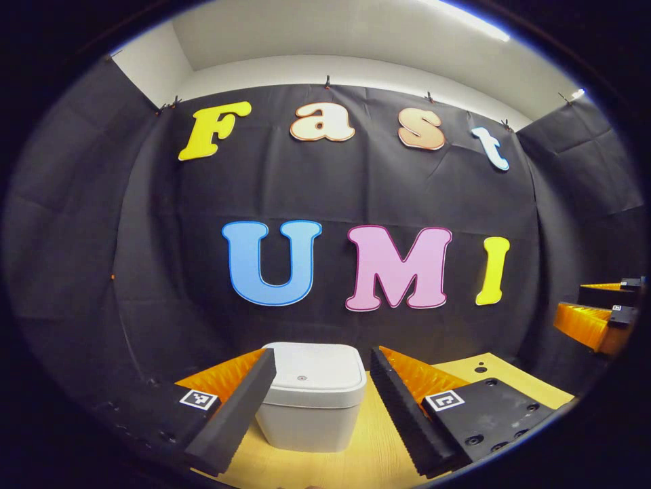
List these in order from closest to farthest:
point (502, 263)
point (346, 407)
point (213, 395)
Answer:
point (213, 395) → point (346, 407) → point (502, 263)

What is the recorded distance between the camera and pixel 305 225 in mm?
678

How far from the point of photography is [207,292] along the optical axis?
68.2cm

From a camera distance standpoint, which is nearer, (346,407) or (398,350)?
(346,407)

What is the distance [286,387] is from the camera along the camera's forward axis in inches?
9.75

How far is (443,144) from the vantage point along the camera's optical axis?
685 mm

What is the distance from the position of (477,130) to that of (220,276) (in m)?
1.284

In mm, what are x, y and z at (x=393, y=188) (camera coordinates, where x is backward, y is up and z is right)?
(-685, 216, 230)

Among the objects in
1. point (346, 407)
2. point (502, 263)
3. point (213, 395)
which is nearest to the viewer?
point (213, 395)

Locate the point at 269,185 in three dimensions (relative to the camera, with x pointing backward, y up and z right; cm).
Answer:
(-68.5, 22.4, -18.7)

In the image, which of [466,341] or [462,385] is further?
[466,341]

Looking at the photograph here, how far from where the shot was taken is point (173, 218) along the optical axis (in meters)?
0.654

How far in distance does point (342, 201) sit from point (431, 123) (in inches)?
22.30

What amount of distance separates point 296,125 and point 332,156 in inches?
8.60

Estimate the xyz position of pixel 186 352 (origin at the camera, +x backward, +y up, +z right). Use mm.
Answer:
(-673, -515, -596)

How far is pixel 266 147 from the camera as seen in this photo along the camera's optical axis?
2.267 ft

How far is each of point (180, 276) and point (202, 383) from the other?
0.758 m

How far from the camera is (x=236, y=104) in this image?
2.257 feet

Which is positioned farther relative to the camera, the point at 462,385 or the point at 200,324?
the point at 200,324

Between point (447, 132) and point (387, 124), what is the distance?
26.6 centimetres

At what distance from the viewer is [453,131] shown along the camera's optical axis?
2.243ft

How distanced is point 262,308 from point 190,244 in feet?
1.198

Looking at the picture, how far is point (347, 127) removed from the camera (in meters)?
0.701
